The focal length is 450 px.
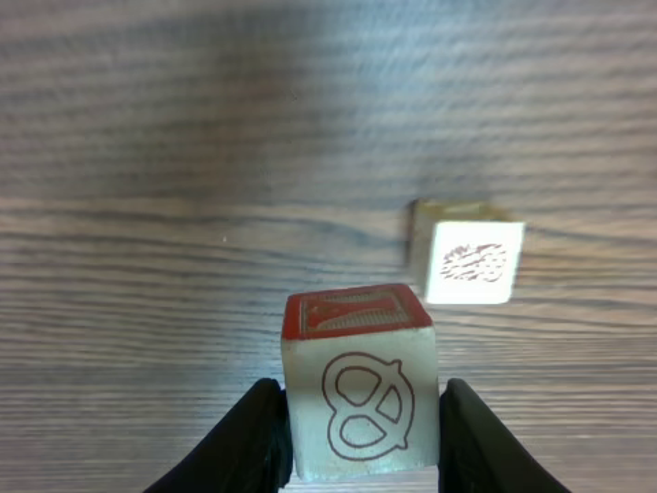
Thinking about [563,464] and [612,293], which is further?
[563,464]

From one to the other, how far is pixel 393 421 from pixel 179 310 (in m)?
0.12

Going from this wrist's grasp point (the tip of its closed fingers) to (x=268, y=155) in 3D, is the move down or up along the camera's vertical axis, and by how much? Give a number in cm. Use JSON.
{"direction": "up", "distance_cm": 6.7}

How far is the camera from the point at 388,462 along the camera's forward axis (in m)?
0.09

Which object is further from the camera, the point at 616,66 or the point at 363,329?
the point at 616,66

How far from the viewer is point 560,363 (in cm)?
20.6

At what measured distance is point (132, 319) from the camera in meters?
0.18

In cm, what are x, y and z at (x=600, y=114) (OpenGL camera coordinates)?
(10.5, 5.1, -16.6)

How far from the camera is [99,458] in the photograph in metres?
0.21

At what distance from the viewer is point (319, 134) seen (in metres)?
0.16

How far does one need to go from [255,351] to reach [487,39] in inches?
6.03

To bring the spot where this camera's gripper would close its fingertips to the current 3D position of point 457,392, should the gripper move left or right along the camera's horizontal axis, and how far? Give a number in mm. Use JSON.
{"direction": "right", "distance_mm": 21}

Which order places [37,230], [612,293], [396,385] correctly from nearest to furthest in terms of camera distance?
[396,385]
[37,230]
[612,293]

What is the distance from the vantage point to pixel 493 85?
0.16 meters

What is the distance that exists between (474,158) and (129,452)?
20.1cm

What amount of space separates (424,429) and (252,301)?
111 mm

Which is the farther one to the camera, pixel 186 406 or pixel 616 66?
pixel 186 406

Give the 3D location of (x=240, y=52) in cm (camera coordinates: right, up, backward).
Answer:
(-3.0, 6.6, -15.3)

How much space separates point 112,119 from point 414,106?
10.7 cm

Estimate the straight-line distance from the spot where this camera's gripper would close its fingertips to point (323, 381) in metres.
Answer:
0.01

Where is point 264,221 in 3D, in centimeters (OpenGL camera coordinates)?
(-2.4, 1.0, -17.4)

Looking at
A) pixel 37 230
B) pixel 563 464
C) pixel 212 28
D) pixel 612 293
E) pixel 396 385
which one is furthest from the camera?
pixel 563 464

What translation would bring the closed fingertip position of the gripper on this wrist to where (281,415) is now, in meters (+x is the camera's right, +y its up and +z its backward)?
(-0.013, -0.001, 0.002)

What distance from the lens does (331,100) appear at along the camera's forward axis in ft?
0.52

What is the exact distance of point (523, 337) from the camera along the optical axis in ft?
0.66

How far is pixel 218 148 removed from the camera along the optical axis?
16.3 centimetres

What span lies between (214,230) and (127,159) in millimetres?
39
